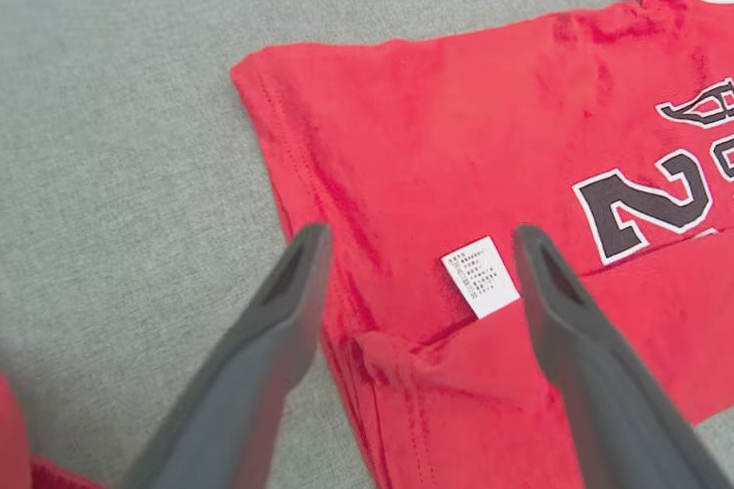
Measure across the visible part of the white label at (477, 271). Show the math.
Real span ≈ 3.3 cm
Edges: (464, 245), (497, 310)
Apparent span = sqrt((497 - 464)^2 + (310 - 245)^2) = 73 px
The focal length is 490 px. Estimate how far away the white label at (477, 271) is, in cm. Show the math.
Depth = focal length * real span / apparent span = 490 * 3.3 / 73 = 22.2 cm
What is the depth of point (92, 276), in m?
0.20
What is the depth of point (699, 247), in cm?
26.1
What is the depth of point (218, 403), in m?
0.07
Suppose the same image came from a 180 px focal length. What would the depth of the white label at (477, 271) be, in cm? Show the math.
Depth = focal length * real span / apparent span = 180 * 3.3 / 73 = 8.1 cm
